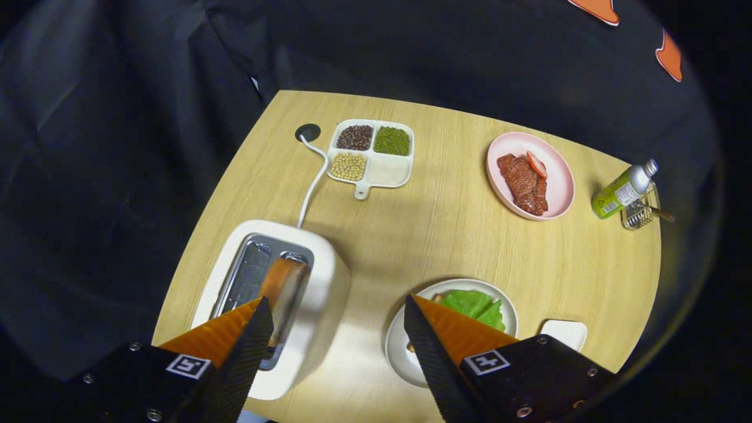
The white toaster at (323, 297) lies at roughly 22.8 centimeters from the camera.
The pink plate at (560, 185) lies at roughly 40.9 centimeters from the camera.
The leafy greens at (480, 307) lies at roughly 31.4 centimeters from the camera.
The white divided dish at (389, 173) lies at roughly 47.0 centimeters from the camera.
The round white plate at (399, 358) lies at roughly 30.3 centimeters from the camera.
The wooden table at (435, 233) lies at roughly 41.3 centimeters from the camera.
